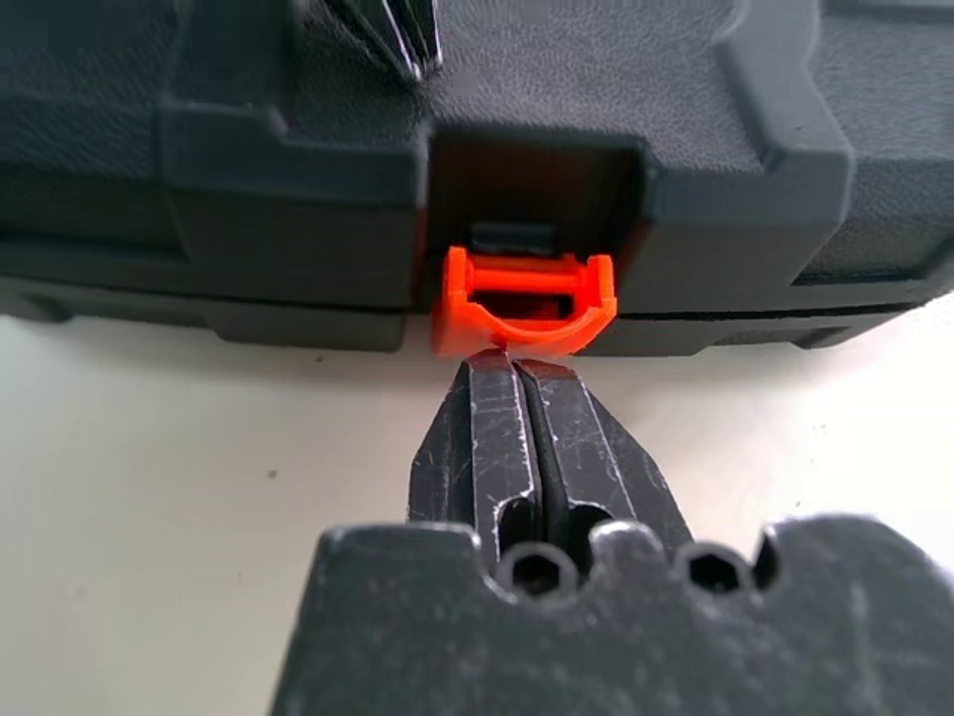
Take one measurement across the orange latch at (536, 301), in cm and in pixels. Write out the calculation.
True span ≈ 2.8 cm
Edge pixels: (440, 300), (616, 302)
Apparent span = √((616 − 440)² + (302 − 300)²) = 176 px
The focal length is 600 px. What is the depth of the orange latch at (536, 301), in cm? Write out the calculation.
Distance = focal length × true span ÷ apparent span = 600 × 2.8 ÷ 176 = 9.5 cm
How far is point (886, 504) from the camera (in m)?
0.145
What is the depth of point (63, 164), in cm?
8.2
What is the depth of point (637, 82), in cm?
9.5
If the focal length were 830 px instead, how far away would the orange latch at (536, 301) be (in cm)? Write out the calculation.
Distance = focal length × true span ÷ apparent span = 830 × 2.8 ÷ 176 = 13.2 cm
